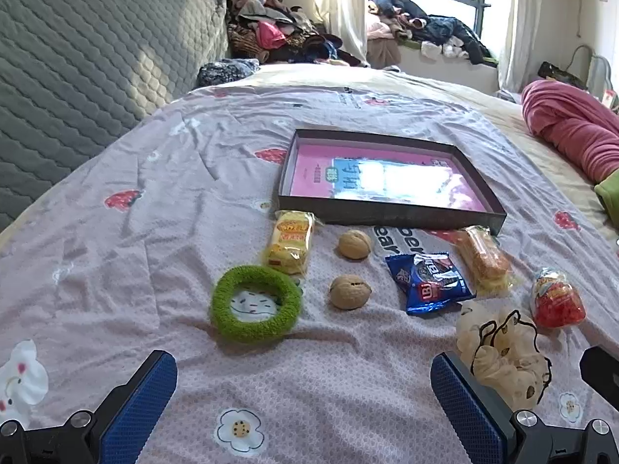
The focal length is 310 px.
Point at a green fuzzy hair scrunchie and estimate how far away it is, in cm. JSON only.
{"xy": [230, 326], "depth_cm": 22.4}
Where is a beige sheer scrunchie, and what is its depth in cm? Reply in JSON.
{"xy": [498, 348], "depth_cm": 18.5}
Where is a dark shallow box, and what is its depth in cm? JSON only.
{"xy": [345, 177], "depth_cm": 44.3}
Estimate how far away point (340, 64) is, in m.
1.684
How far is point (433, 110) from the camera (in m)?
0.753
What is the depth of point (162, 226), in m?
0.337
